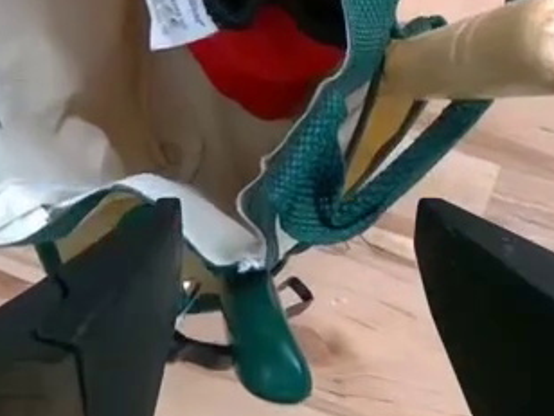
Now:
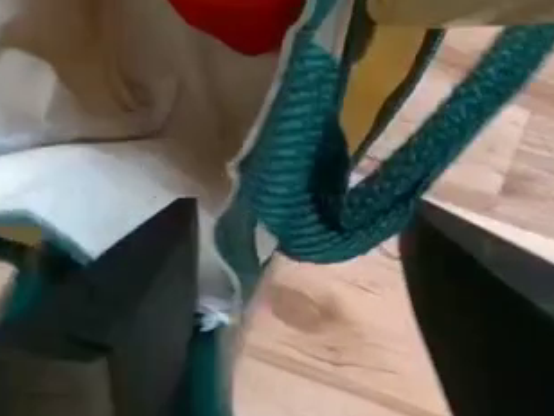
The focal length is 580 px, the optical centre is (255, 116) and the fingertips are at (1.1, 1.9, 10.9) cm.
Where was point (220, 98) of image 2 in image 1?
[236, 156]
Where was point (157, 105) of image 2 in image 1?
[184, 164]
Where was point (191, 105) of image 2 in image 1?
[213, 162]
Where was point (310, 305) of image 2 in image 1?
[319, 341]
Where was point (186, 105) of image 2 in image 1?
[208, 162]
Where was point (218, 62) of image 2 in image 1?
[237, 128]
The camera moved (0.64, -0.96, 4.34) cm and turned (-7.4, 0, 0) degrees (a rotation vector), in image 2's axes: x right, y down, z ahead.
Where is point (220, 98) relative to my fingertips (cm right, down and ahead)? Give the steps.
Same point in image 1: (236, 156)
Lens distortion: small
Corrected for the turn = (236, 156) rotated by (7.4, 0, 0) degrees = (236, 81)
Shift in y = 81 - 98 = -17 px
Pixels from centre = 81 - 116 = -35 px
Depth = (focal length * move down - pixels from centre * move ahead) / shift = (580 * (-0.96) - (-35) * 4.34) / (-17) = (-556.8 - (-151.9)) / (-17) = -404.9 / (-17) = 23.8 cm
Right of the camera = (x - centre x) * depth / focal length = (220 - 255) * 23.8 / 580 = -1.4 cm
Down from the camera = (y - centre y) * depth / focal length = (98 - 116) * 23.8 / 580 = -0.7 cm
From the fingertips = (right, down, depth) - fingertips = (-1.4, -0.7, 23.8) - (1.1, 1.9, 10.9) = (-2.5, -2.6, 12.9) cm
Would closing now pinch that exact spot? no
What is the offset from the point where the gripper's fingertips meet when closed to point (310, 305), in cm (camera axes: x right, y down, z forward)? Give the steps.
Same point in image 1: (319, 341)
Lens distortion: small
Corrected for the turn = (319, 341) rotated by (7.4, 0, 0) degrees = (316, 258)
Shift in y = 258 - 305 = -47 px
Pixels from centre = 258 - 116 = 142 px
Depth = (focal length * move down - pixels from centre * move ahead) / shift = (580 * (-0.96) - 142 * 4.34) / (-47) = (-556.8 - 616.28) / (-47) = -1173.08 / (-47) = 25.0 cm
Right of the camera = (x - centre x) * depth / focal length = (310 - 255) * 25.0 / 580 = 2.4 cm
Down from the camera = (y - centre y) * depth / focal length = (305 - 116) * 25.0 / 580 = 8.1 cm
From the fingertips = (right, down, depth) - fingertips = (2.4, 8.1, 25.0) - (1.1, 1.9, 10.9) = (1.3, 6.2, 14.1) cm
Would closing now pinch that exact spot? no
